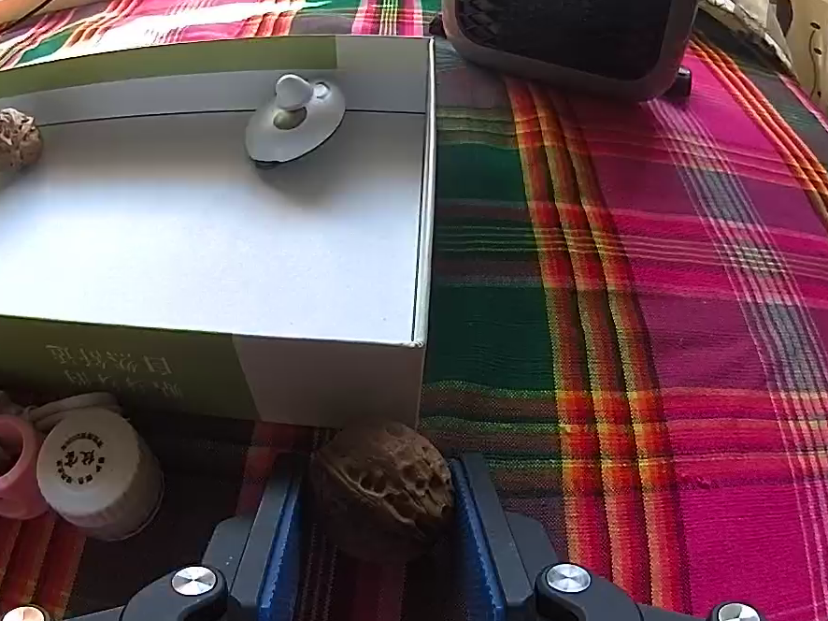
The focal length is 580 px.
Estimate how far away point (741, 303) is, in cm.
16.1
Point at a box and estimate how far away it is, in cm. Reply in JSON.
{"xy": [161, 270], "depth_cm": 17.1}
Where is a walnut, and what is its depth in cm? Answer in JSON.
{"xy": [378, 482], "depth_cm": 10.6}
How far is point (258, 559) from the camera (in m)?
0.09
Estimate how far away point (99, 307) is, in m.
0.16
